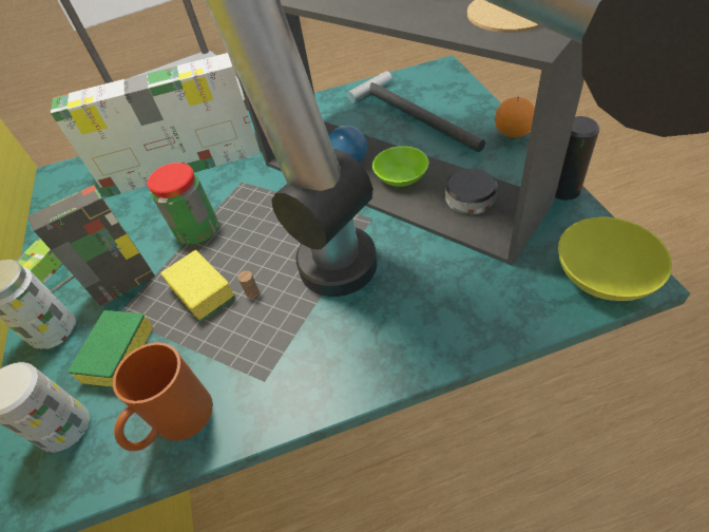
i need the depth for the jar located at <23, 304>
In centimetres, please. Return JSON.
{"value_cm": 68.2}
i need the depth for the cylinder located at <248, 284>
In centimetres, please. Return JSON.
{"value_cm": 74.4}
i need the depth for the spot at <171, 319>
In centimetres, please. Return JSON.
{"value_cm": 76.2}
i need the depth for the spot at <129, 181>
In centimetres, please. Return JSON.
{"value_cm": 96.4}
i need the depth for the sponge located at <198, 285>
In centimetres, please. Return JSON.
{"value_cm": 74.6}
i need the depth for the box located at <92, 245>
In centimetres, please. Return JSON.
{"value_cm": 72.6}
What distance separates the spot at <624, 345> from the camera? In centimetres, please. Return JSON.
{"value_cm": 145.3}
